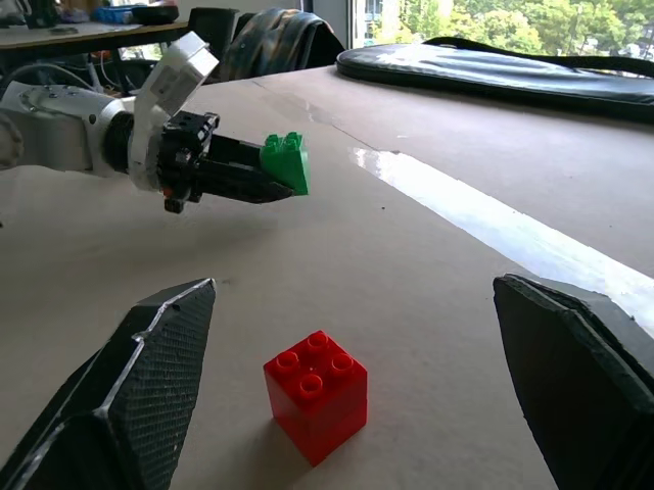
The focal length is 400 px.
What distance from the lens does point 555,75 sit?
1.739ft

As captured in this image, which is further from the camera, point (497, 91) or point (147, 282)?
point (497, 91)

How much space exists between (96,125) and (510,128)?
15.95 inches

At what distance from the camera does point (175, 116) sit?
0.947 feet

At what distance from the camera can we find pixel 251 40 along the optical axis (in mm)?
875

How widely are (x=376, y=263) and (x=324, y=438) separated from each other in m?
0.129

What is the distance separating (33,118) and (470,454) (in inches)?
13.21

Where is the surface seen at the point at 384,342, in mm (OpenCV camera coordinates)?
(33, 50, 209)

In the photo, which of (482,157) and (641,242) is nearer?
(641,242)

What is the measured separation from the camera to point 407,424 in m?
0.172

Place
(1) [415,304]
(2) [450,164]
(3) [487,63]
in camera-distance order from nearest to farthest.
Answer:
(1) [415,304], (2) [450,164], (3) [487,63]

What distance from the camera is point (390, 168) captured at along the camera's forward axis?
0.377 metres

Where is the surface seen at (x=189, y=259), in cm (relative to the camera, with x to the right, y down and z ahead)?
(-9.2, 1.0, 27.9)

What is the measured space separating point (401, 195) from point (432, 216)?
0.040 meters

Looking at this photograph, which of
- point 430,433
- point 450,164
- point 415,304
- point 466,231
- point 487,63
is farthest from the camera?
point 487,63

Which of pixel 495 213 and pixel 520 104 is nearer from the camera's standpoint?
pixel 495 213

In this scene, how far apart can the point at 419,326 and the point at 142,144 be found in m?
0.217

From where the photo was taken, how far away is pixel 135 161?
28.0 cm

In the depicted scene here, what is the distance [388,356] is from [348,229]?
118mm

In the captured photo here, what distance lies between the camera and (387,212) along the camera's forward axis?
31.3cm

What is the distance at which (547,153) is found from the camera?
380 mm

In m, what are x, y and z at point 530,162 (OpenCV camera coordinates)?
(0.191, -0.076, 0.366)

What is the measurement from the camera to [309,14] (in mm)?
841
